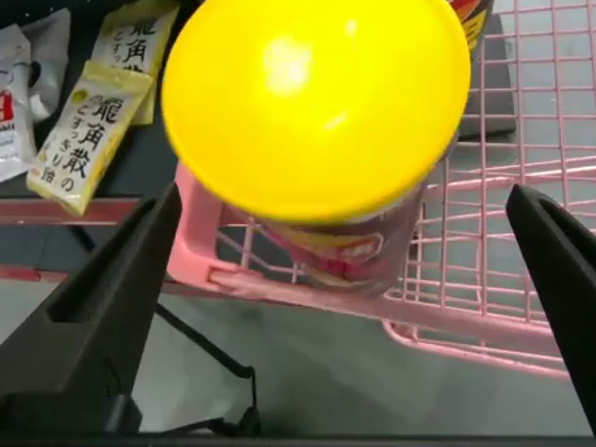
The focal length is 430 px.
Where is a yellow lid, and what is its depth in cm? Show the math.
Pixel: (315, 89)
Edge pixels: (162, 100), (465, 100)
Span in the image = 465 - 162 = 303 px
Real span: about 6.4 cm
Distance = focal length * real span / span in the image = 430 * 6.4 / 303 = 9.1 cm
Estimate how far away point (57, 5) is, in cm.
62.7
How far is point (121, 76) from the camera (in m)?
0.546
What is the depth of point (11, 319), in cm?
118.4
